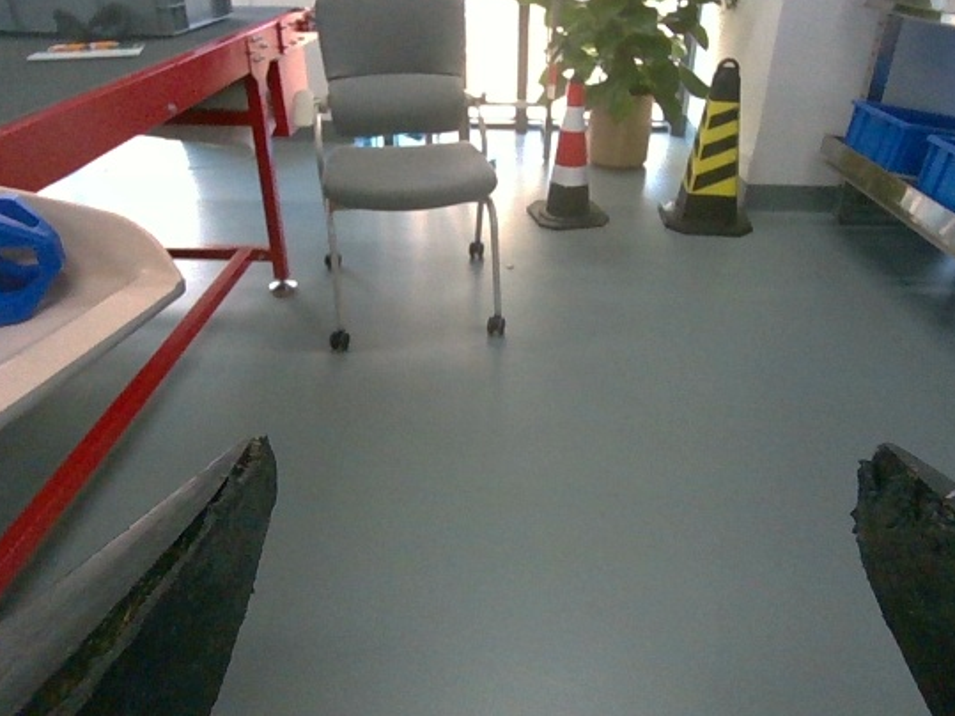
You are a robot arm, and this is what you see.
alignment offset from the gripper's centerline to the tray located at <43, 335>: 0.201 m to the left, then 0.089 m down.
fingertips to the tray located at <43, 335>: 0.277 m.
